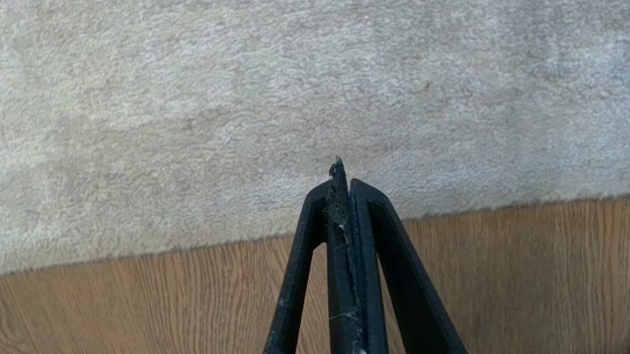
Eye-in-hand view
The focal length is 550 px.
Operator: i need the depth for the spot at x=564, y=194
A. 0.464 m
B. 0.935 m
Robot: A. 0.464 m
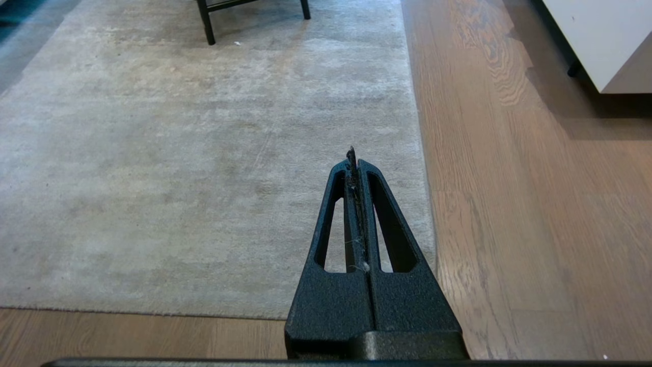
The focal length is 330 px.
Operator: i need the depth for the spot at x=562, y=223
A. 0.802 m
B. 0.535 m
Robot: A. 0.802 m
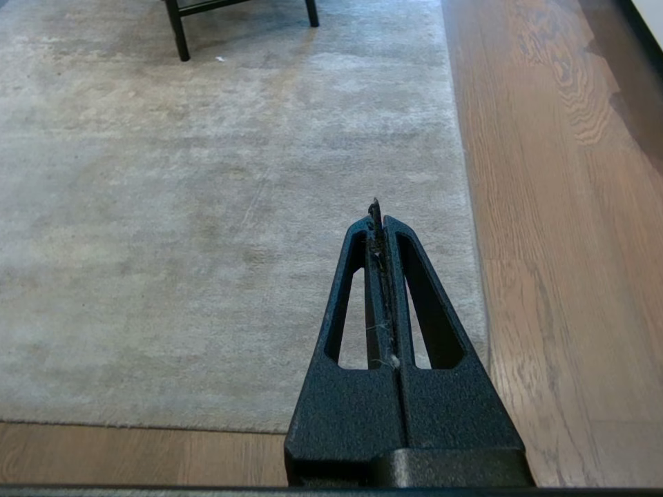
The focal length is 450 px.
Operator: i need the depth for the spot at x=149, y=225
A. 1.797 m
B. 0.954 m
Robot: B. 0.954 m
